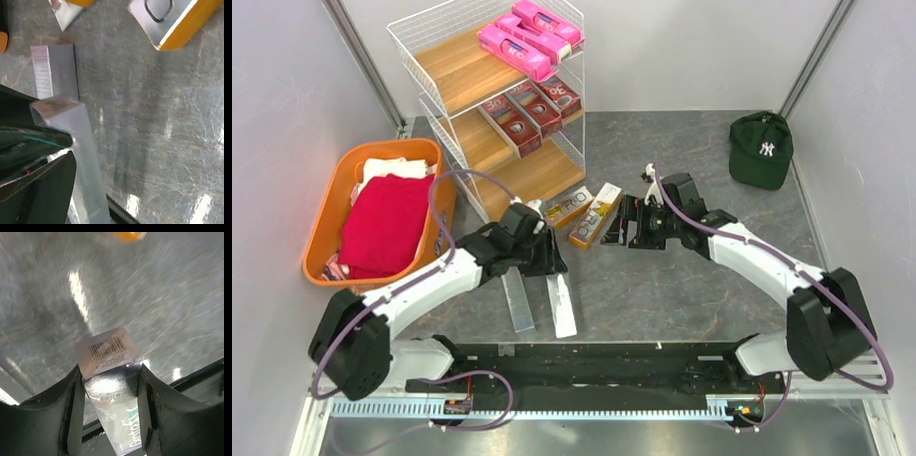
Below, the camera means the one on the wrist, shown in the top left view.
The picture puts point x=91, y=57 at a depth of 345 millimeters.
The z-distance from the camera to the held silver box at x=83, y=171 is 280 millimeters.
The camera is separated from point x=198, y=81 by 239 millimeters.
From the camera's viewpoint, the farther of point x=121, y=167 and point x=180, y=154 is point x=121, y=167.
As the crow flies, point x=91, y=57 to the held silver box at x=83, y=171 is 144 millimeters.
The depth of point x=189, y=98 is 249 millimeters.
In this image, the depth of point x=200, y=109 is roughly 242 millimeters.
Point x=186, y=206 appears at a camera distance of 278 millimeters.
